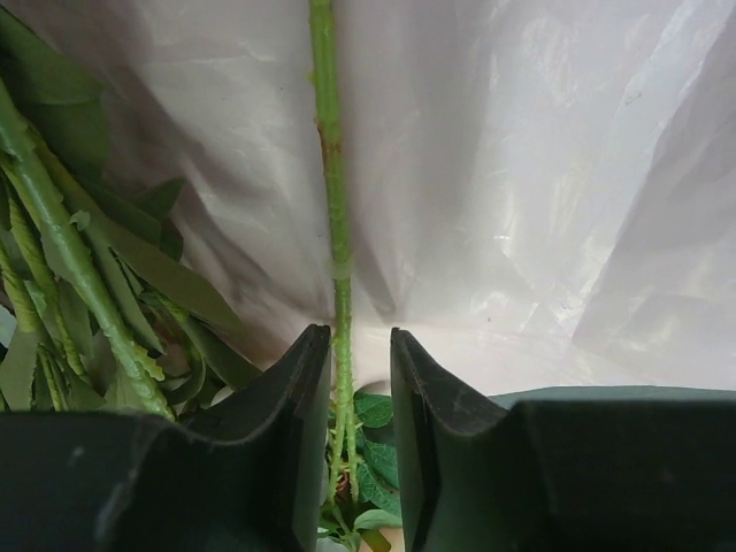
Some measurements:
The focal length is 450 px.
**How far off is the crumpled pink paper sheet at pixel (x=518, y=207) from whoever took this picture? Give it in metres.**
0.113 metres.

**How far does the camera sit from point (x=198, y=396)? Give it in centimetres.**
13.5 centimetres.

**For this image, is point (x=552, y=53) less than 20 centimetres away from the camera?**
Yes.

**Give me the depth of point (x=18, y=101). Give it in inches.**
2.9 inches.

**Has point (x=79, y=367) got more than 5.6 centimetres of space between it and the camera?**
Yes.

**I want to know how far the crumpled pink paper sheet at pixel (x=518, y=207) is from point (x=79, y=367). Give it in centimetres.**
12.0 centimetres.

